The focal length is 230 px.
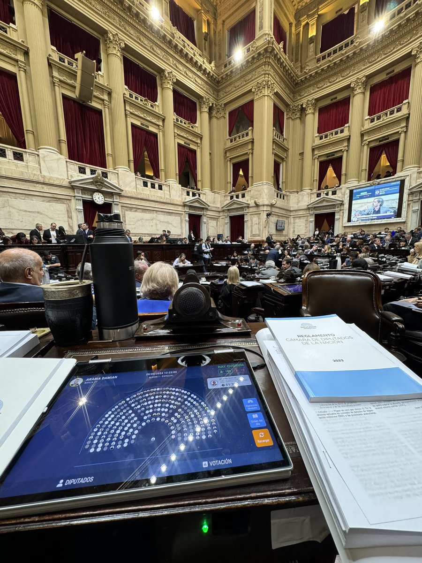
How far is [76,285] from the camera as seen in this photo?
0.76 meters

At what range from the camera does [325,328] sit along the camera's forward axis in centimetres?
75

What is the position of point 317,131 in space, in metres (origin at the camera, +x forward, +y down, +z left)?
(13.09, -8.58, -6.08)

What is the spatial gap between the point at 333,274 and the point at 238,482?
6.03 feet

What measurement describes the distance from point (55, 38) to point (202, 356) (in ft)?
40.9

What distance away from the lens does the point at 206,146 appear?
1277 cm

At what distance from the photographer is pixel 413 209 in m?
10.1

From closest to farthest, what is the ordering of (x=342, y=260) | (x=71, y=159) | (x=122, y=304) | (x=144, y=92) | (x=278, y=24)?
1. (x=122, y=304)
2. (x=342, y=260)
3. (x=71, y=159)
4. (x=144, y=92)
5. (x=278, y=24)

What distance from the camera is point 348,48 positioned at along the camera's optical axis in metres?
11.5

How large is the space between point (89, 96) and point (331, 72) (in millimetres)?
12275

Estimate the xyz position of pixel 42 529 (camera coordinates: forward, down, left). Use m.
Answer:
(0.29, 0.32, 0.22)

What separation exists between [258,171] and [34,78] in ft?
30.9

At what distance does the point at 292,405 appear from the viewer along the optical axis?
0.48 metres

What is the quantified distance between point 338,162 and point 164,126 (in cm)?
939

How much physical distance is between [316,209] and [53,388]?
14.6 metres

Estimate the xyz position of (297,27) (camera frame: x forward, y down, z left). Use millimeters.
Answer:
(13641, -15150, -5134)

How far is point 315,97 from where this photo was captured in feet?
41.8

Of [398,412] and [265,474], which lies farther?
[398,412]

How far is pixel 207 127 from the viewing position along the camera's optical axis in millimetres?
12719

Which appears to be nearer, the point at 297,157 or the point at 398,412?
the point at 398,412

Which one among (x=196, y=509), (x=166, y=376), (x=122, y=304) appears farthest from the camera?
(x=122, y=304)

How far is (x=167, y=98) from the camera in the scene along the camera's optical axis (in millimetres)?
10648
